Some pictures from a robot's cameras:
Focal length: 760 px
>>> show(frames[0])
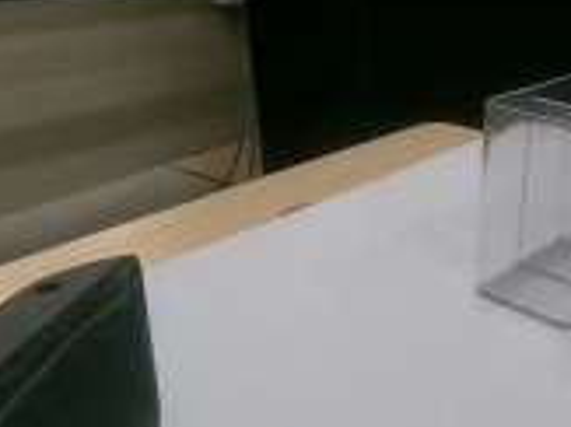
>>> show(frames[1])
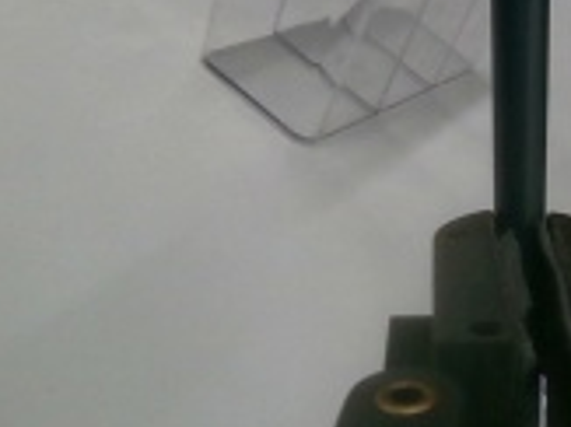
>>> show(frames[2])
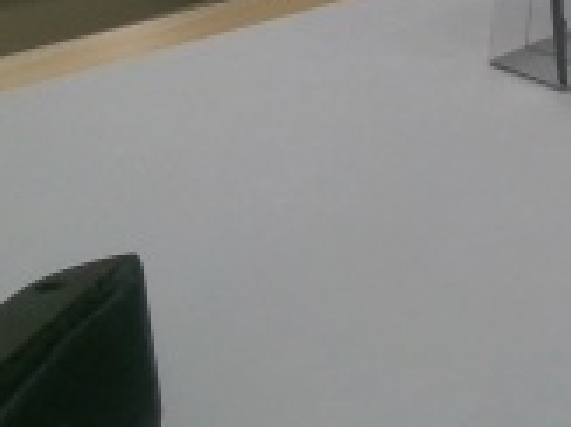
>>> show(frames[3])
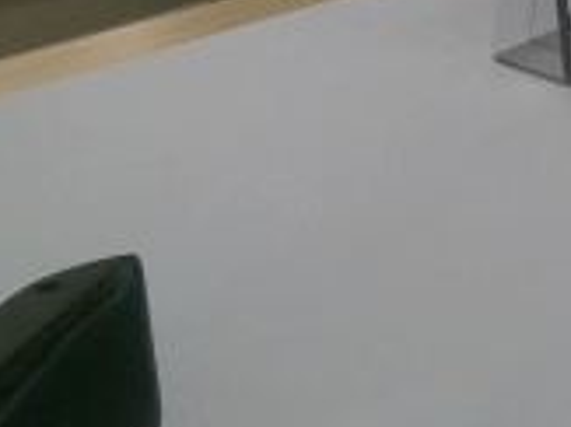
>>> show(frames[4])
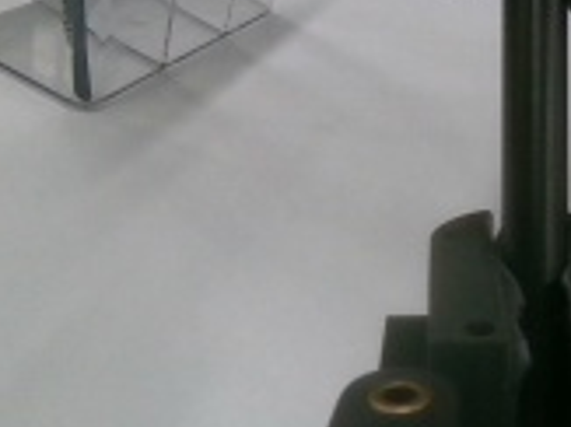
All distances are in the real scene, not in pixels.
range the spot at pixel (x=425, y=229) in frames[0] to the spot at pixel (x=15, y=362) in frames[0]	39.7 cm
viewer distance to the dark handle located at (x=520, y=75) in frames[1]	8.7 cm
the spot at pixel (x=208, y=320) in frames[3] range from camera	26.4 cm
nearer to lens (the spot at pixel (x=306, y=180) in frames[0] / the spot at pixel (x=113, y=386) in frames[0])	the spot at pixel (x=113, y=386) in frames[0]
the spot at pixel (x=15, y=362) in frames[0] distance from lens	7.2 cm
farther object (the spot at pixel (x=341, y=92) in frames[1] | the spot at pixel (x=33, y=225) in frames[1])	the spot at pixel (x=341, y=92) in frames[1]
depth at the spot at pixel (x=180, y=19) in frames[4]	29.6 cm
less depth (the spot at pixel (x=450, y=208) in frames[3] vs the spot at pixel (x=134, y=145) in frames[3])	the spot at pixel (x=450, y=208) in frames[3]
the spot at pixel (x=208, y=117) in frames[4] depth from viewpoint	29.0 cm
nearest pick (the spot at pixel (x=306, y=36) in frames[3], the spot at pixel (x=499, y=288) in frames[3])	the spot at pixel (x=499, y=288) in frames[3]
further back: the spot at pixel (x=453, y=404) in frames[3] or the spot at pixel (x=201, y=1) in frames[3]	the spot at pixel (x=201, y=1) in frames[3]
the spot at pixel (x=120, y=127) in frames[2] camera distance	39.3 cm
